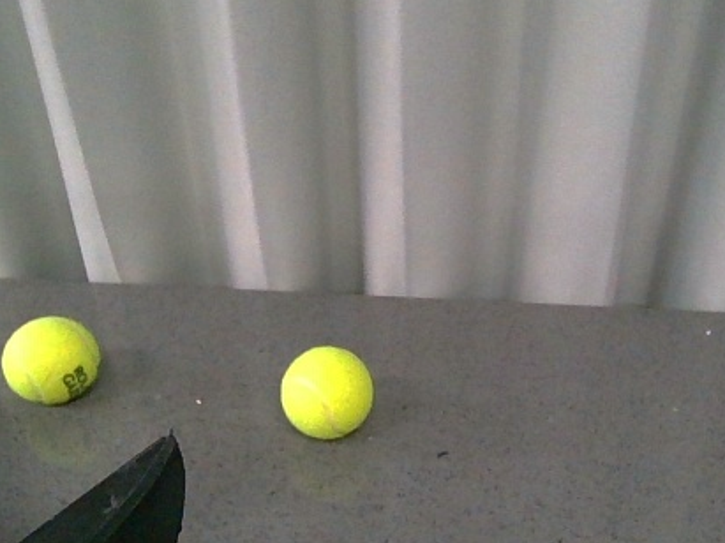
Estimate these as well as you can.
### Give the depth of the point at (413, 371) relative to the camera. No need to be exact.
60 centimetres

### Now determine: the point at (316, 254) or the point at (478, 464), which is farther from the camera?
the point at (316, 254)

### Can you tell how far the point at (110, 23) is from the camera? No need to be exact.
64 centimetres

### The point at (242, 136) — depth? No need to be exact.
66 centimetres

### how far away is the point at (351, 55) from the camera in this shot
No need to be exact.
63 centimetres

